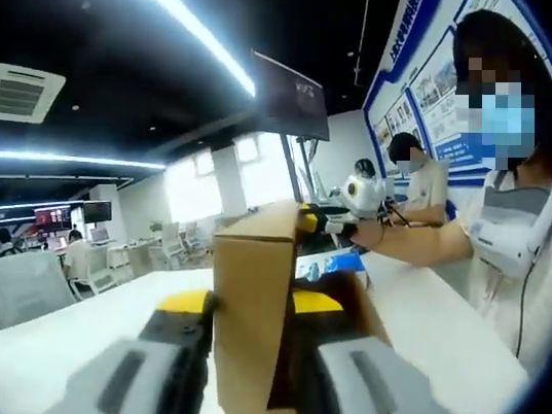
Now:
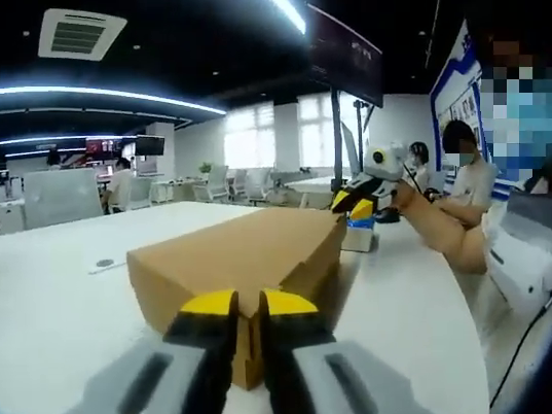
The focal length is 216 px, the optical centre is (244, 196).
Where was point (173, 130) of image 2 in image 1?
[116, 191]
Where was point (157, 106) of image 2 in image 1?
[99, 167]
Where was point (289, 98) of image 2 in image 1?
[225, 142]
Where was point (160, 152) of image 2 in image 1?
[109, 217]
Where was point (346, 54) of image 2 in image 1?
[293, 96]
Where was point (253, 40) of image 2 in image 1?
[188, 90]
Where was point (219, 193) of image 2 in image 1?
[175, 250]
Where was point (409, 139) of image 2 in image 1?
[352, 158]
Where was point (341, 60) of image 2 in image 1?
[289, 104]
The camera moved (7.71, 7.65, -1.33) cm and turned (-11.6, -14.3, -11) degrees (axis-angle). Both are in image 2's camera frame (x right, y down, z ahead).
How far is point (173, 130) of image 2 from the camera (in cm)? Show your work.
Same point in image 1: (116, 191)
Lens distortion: too large to triangulate
Depth ~ 595.6 cm
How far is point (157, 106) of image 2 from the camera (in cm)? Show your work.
Same point in image 1: (99, 167)
Lens distortion: too large to triangulate
Depth ~ 448.2 cm
